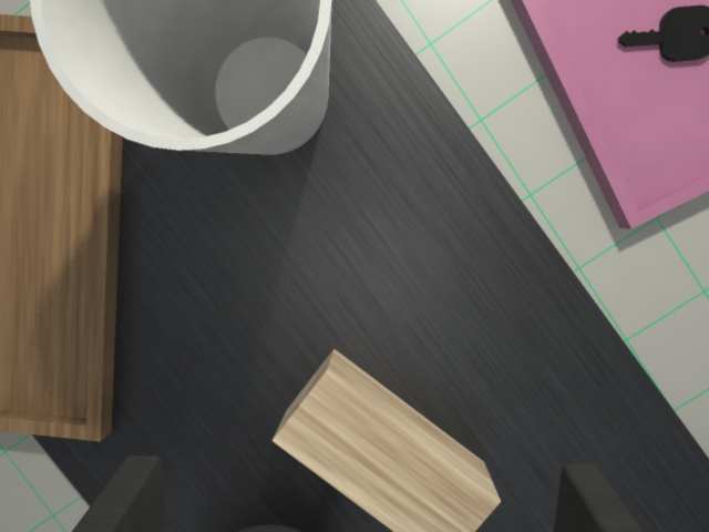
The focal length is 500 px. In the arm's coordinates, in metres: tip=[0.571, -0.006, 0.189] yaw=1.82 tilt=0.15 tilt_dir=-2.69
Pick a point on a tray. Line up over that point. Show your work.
Tray: pixel (626, 101)
Where the gripper would land: (368, 365)
Gap right in the picture ≈ 0.121 m
Gap up in the picture ≈ 0.131 m
Picture right, in the arm's axes = (cos(yaw), sin(yaw)) = (cos(1.82), sin(1.82)) = (-0.247, 0.969)
Picture up, in the arm's axes = (-sin(yaw), cos(yaw)) = (-0.969, -0.247)
Move = gap right * picture right + gap up * picture up = 0.121 * (-0.247, 0.969) + 0.131 * (-0.969, -0.247) = (-0.157, 0.085) m
New position = tip + move = (0.571, -0.006) + (-0.157, 0.085) = (0.414, 0.079) m
Length of the move = sqrt((-0.157)^2 + 0.085^2) = 0.179 m
Lined up before moving (within 0.02 m)? 0.179 >= 0.02, so no
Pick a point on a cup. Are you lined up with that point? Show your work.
Cup: pixel (194, 69)
Where the gripper would land: (368, 365)
Gap right in the picture ≈ -0.078 m
Gap up in the picture ≈ 0.141 m
Picture right, in the arm's axes = (cos(yaw), sin(yaw)) = (cos(1.82), sin(1.82)) = (-0.247, 0.969)
Picture up, in the arm's axes = (-sin(yaw), cos(yaw)) = (-0.969, -0.247)
Move = gap right * picture right + gap up * picture up = -0.078 * (-0.247, 0.969) + 0.141 * (-0.969, -0.247) = (-0.117, -0.110) m
New position = tip + move = (0.571, -0.006) + (-0.117, -0.110) = (0.454, -0.116) m
Length of the move = sqrt((-0.117)^2 + (-0.110)^2) = 0.161 m
Lined up (within 0.02 m)? 0.161 >= 0.02, so no
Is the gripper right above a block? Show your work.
Block: pixel (384, 453)
Where the gripper would land: (368, 365)
Gap right in the picture ≈ 0.008 m
Gap up in the picture ≈ -0.030 m
Picture right, in the arm's axes = (cos(yaw), sin(yaw)) = (cos(1.82), sin(1.82)) = (-0.247, 0.969)
Picture up, in the arm's axes = (-sin(yaw), cos(yaw)) = (-0.969, -0.247)
Move = gap right * picture right + gap up * picture up = 0.008 * (-0.247, 0.969) + (-0.030) * (-0.969, -0.247) = (0.027, 0.015) m
New position = tip + move = (0.571, -0.006) + (0.027, 0.015) = (0.598, 0.009) m
Length of the move = sqrt(0.027^2 + 0.015^2) = 0.031 m
Lined up (within 0.02 m)? 0.031 >= 0.02, so no
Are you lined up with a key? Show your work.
Key: pixel (676, 34)
Where the gripper would land: (368, 365)
Gap right in the picture ≈ 0.140 m
Gap up in the picture ≈ 0.160 m
Picture right, in the arm's axes = (cos(yaw), sin(yaw)) = (cos(1.82), sin(1.82)) = (-0.247, 0.969)
Picture up, in the arm's axes = (-sin(yaw), cos(yaw)) = (-0.969, -0.247)
Move = gap right * picture right + gap up * picture up = 0.140 * (-0.247, 0.969) + 0.160 * (-0.969, -0.247) = (-0.190, 0.096) m
New position = tip + move = (0.571, -0.006) + (-0.190, 0.096) = (0.381, 0.090) m
Length of the move = sqrt((-0.190)^2 + 0.096^2) = 0.213 m
Lined up (within 0.02 m)? 0.213 >= 0.02, so no
